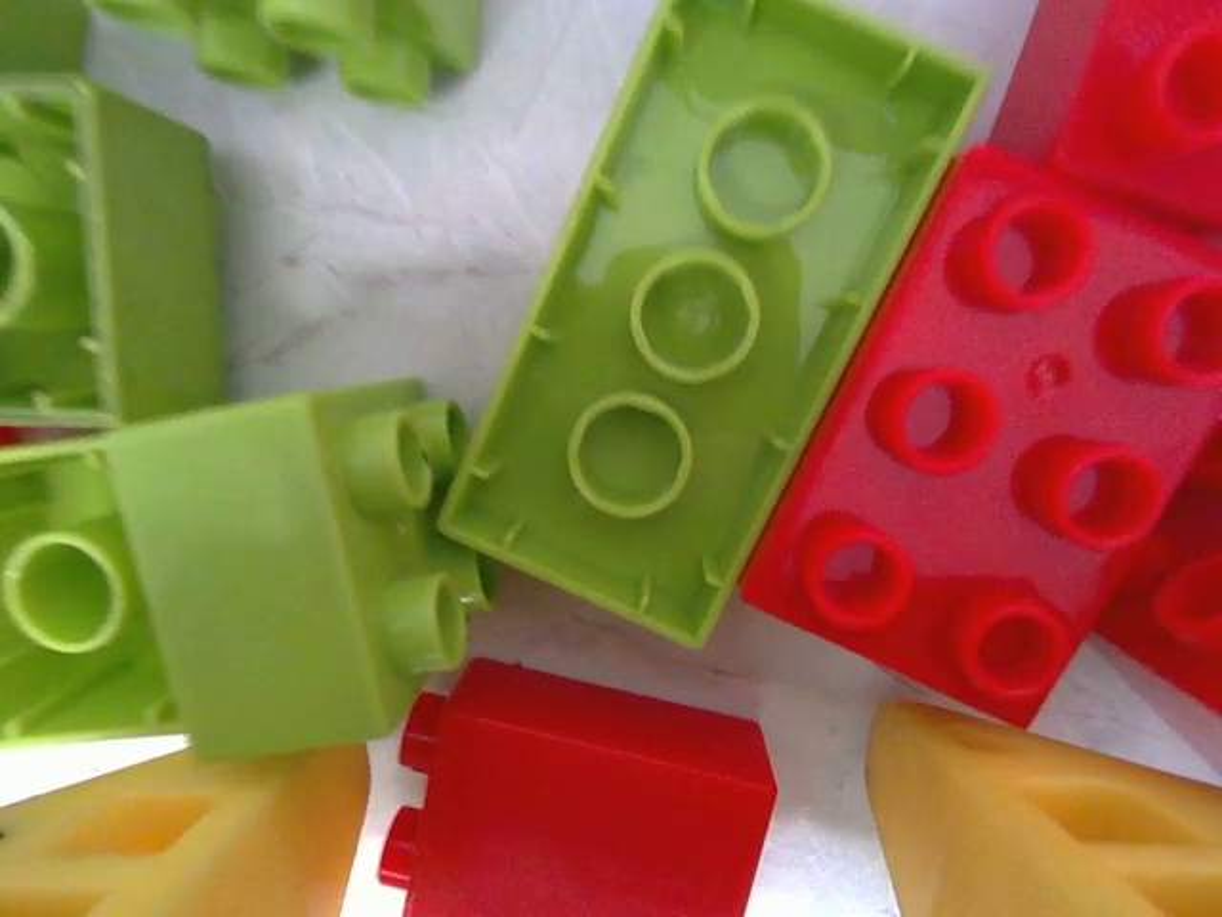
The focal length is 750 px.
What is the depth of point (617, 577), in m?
0.085
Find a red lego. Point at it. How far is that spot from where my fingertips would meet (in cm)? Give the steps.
Where the fingertips would meet: pixel (614, 744), depth ≈ 9.3 cm
Red lego: pixel (1028, 396), depth ≈ 7.1 cm
Ahead = object depth - fingertip depth = 7.1 - 9.3 = -2.2 cm
Right of the fingertips ≈ 3.9 cm
Down from the fingertips ≈ -4.1 cm
Straight-line distance = sqrt(ahead^2 + right^2 + down^2) = sqrt((-2.2)^2 + 3.9^2 + (-4.1)^2) = 6.1 cm
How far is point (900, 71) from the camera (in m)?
0.072
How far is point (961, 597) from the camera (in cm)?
7.4
